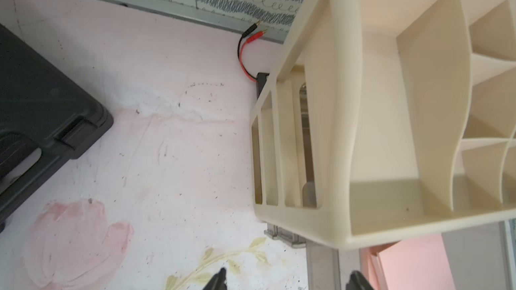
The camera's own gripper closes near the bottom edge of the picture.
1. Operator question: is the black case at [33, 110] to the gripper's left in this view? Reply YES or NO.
YES
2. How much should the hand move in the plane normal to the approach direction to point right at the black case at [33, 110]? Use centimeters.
left by 27.1 cm, then up by 2.3 cm
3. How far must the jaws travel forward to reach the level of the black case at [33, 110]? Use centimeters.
17.3 cm
